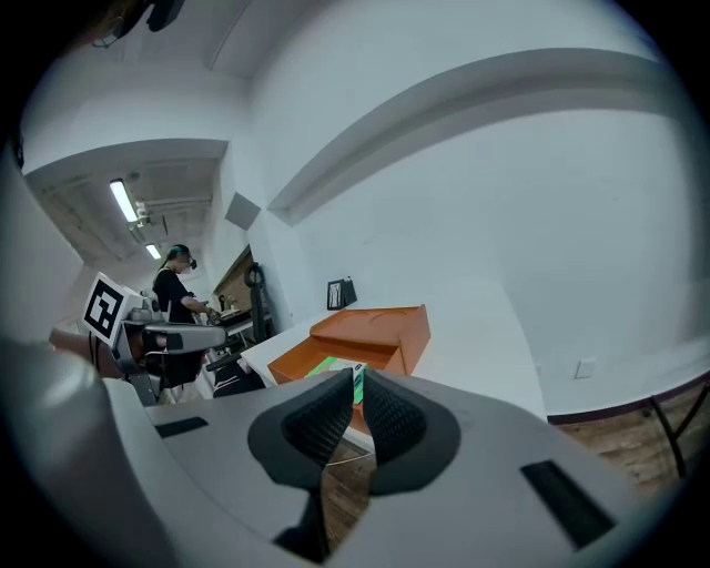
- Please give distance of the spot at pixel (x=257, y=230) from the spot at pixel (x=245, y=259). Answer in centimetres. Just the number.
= 121.0
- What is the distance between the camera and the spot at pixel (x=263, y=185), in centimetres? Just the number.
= 111.6
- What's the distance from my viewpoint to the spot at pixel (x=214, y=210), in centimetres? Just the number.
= 247.8
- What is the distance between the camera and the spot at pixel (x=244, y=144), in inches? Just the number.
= 39.8
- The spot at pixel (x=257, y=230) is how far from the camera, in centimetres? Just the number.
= 123.2
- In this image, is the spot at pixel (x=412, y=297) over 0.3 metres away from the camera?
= yes
